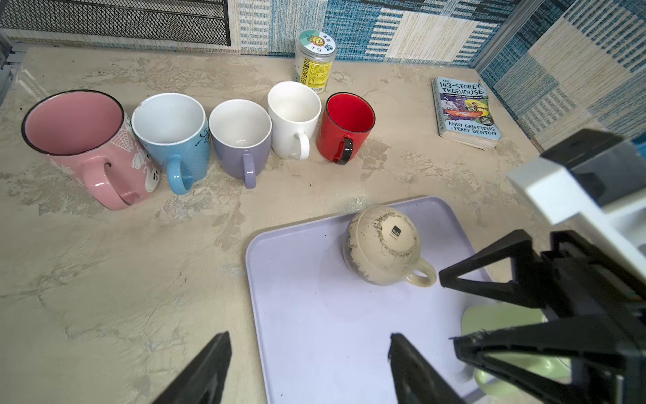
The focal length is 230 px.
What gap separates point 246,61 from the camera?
517mm

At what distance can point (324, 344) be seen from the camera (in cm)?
29.2

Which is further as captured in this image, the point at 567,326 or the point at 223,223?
the point at 223,223

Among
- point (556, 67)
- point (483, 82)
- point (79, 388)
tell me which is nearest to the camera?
point (79, 388)

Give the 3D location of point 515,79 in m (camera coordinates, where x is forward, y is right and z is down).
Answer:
(0.674, 0.615, -0.321)

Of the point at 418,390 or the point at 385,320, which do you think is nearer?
the point at 418,390

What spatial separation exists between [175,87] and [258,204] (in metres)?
0.286

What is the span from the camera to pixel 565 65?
573 mm

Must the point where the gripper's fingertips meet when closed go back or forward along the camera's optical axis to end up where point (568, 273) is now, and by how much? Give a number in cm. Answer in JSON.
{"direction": "forward", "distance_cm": 6.0}

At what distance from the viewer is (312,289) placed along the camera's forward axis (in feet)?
1.051

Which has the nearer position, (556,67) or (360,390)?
(360,390)

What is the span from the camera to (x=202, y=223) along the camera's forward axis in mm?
333

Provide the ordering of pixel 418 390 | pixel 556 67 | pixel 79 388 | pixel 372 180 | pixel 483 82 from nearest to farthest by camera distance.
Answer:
pixel 418 390 → pixel 79 388 → pixel 372 180 → pixel 556 67 → pixel 483 82

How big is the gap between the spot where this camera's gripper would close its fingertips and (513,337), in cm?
13.9

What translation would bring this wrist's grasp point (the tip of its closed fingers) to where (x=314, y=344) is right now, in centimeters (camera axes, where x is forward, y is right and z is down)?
(19.6, 0.7, 12.9)

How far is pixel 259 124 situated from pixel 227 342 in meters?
0.319

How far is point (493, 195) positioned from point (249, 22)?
2.109ft

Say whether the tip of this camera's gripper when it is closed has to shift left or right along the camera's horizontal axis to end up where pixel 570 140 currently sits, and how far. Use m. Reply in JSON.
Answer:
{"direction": "right", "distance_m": 0.151}

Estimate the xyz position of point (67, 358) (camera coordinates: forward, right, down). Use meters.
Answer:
(0.241, -0.259, 0.163)

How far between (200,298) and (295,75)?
1.451 ft

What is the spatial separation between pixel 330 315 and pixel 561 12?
87.8 cm

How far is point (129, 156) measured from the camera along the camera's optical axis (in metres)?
0.267

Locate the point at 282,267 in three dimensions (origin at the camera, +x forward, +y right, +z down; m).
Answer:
(0.325, -0.040, 0.097)

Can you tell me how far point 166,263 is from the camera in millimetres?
300

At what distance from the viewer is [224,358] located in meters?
0.085

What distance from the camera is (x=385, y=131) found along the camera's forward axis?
0.506 m

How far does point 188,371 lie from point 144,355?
0.266m
